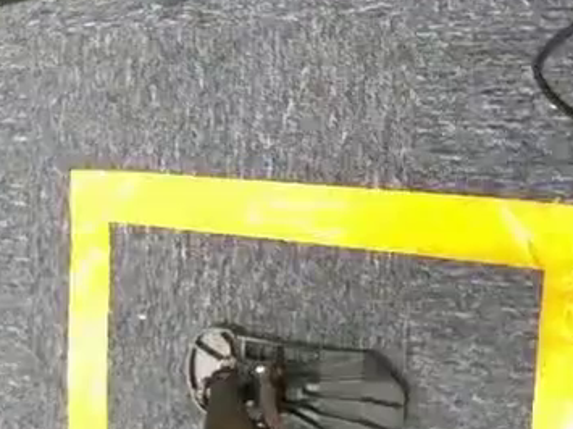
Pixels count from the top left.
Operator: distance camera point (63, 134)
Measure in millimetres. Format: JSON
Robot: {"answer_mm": 847}
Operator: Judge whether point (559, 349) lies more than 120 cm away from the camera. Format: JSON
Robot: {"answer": false}
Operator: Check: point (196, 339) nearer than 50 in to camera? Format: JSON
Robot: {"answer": true}
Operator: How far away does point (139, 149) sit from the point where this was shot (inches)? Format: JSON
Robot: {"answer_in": 31.5}
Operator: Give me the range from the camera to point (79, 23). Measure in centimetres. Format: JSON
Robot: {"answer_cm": 81.6}
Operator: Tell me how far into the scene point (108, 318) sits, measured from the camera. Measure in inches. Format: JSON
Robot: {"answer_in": 33.6}
